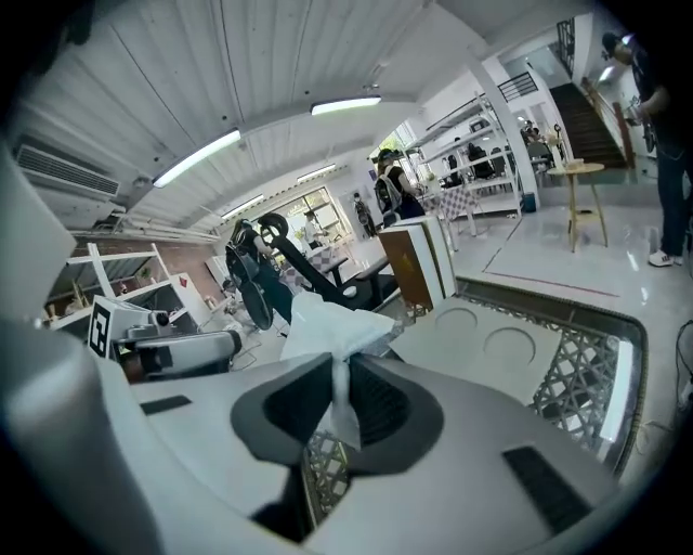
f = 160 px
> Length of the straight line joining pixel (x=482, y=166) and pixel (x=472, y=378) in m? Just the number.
4.944
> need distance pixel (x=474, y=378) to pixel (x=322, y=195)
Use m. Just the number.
5.373
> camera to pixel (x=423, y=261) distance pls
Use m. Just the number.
0.341
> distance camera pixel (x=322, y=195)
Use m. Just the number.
4.785
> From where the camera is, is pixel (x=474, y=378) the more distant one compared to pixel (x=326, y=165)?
No
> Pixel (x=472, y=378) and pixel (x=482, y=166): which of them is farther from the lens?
pixel (x=482, y=166)
